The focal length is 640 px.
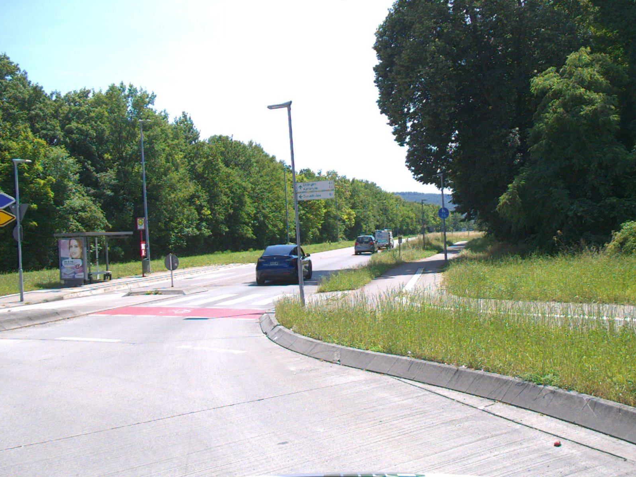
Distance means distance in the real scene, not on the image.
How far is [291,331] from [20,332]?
21.2 ft

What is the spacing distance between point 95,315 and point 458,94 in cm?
2727

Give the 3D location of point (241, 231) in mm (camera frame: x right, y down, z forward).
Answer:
(-9317, -864, 79139)

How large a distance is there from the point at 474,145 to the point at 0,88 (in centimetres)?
3661

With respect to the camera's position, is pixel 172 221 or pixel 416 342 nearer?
pixel 416 342

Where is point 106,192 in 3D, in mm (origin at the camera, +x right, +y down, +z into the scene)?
(-17787, -3700, 54606)

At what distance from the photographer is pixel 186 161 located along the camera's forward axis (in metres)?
72.4

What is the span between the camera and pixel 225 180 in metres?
79.5

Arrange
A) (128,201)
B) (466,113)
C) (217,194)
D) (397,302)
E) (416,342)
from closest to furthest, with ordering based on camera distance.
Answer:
(416,342) < (397,302) < (466,113) < (128,201) < (217,194)

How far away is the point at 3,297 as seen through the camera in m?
26.0

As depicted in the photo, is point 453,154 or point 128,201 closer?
point 453,154

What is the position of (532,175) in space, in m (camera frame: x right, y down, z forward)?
(9.30, -2.60, 27.54)

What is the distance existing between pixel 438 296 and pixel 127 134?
53922 mm

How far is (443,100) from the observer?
3379 cm

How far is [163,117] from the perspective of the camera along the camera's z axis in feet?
201

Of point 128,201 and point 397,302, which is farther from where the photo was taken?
point 128,201

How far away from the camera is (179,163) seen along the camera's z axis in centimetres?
6194

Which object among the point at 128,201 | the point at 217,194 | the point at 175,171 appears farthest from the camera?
the point at 217,194

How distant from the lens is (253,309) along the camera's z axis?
16601mm

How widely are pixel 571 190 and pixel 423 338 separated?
76.7ft

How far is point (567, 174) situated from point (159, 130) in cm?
3861

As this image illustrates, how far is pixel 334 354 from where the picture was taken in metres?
8.62

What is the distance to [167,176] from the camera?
6160 centimetres
